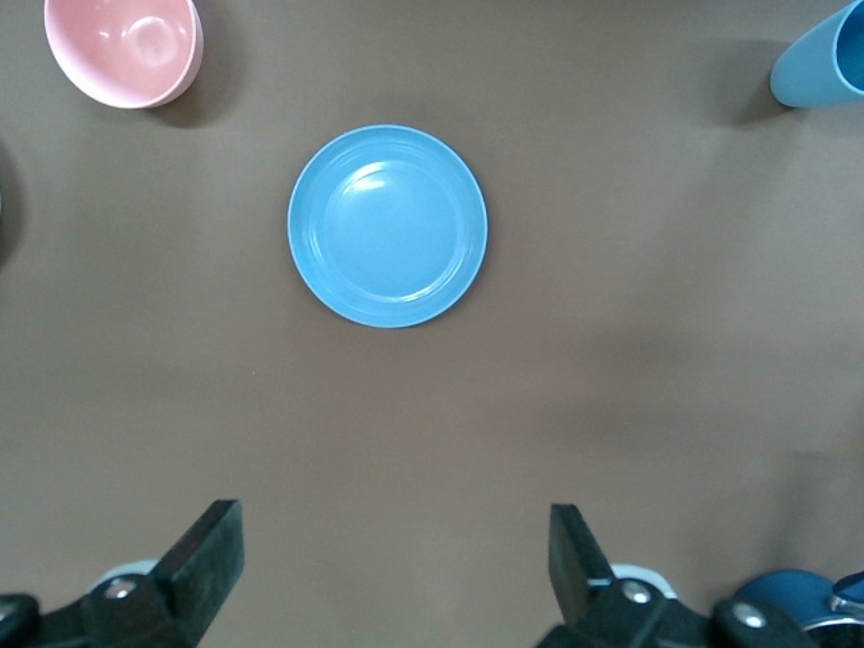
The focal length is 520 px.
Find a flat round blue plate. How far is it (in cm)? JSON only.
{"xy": [388, 224], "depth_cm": 53.3}
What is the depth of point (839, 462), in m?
0.574
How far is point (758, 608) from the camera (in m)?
0.096
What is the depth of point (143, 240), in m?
0.550
